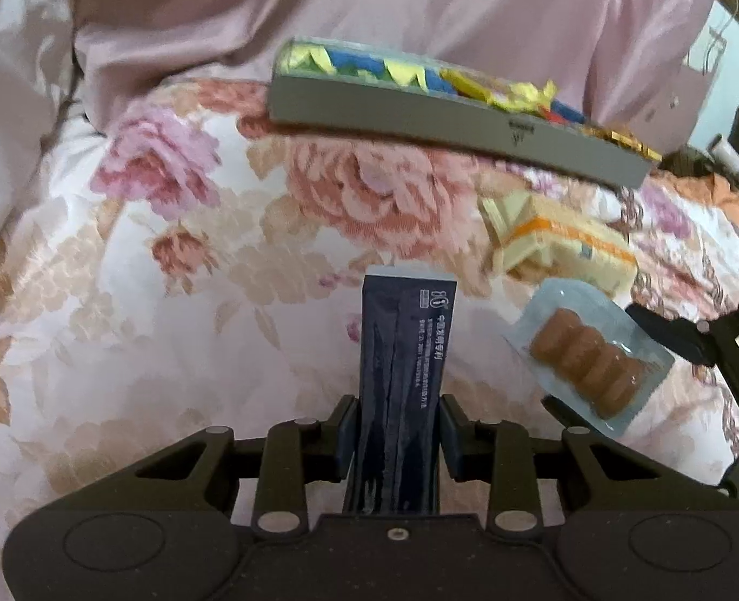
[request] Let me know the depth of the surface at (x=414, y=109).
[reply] ~255 mm.
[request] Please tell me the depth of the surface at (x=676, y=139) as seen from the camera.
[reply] ~765 mm.
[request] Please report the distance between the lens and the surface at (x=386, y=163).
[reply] ~283 mm.
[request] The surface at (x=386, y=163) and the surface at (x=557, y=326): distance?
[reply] ~170 mm.
